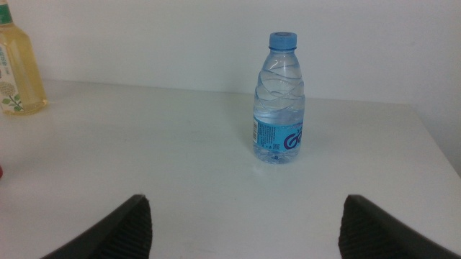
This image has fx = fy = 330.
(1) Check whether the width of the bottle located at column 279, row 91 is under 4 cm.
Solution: No
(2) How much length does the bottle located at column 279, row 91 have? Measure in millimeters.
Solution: 165 mm or so.
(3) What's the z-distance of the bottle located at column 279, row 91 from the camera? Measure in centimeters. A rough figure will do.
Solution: Somewhere near 38 cm.
